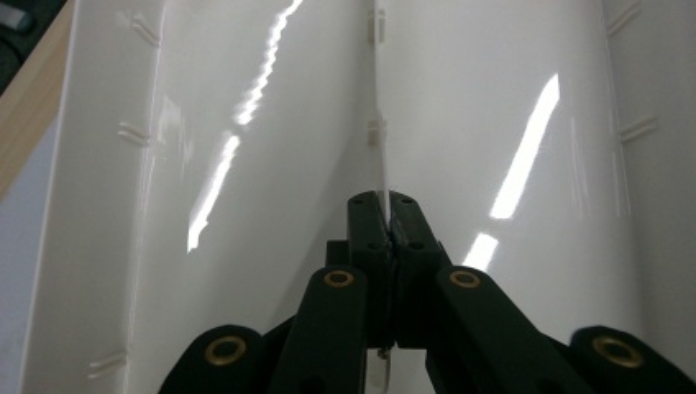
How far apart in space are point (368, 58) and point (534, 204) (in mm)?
116

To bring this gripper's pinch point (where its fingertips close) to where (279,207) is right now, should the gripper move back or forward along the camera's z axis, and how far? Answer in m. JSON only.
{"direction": "forward", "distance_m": 0.072}

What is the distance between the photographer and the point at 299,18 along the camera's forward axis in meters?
0.199

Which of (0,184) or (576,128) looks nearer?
(576,128)

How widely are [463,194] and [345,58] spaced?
0.317 ft

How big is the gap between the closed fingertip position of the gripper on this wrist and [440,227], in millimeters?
75

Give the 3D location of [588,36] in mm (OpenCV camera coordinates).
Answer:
(130, -87, 191)

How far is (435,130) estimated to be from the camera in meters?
0.187

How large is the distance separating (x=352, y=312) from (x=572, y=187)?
0.163 meters

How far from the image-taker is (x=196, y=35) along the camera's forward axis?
19.8 centimetres

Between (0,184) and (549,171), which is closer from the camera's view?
(549,171)

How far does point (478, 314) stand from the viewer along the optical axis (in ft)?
0.212

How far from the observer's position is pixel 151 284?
0.591 feet

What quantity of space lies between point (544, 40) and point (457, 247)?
122 millimetres

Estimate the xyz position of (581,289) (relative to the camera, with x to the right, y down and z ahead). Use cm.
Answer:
(11.4, 4.5, 17.2)

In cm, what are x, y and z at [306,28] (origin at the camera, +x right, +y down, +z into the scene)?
(-2.3, -9.4, 19.8)

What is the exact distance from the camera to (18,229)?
323mm

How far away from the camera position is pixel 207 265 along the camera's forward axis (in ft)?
0.596

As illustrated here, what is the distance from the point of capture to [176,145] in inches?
7.48

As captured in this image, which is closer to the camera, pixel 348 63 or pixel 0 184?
pixel 348 63

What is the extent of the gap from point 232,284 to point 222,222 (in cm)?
3.2

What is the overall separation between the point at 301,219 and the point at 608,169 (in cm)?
15.8

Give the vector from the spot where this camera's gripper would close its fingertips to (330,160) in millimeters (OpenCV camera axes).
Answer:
(-19, -27, 74)

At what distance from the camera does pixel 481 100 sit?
0.617 ft

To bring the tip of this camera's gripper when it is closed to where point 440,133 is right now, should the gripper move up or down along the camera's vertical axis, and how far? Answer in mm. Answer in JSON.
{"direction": "up", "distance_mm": 41}
